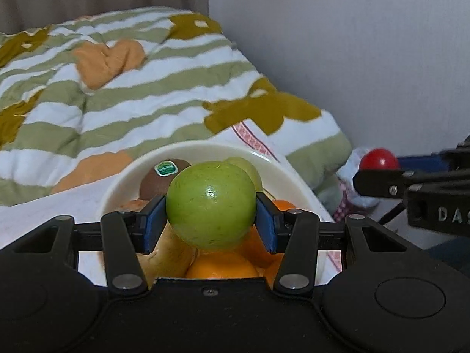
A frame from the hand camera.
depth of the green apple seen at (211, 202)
129 mm
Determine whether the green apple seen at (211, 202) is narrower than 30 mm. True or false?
false
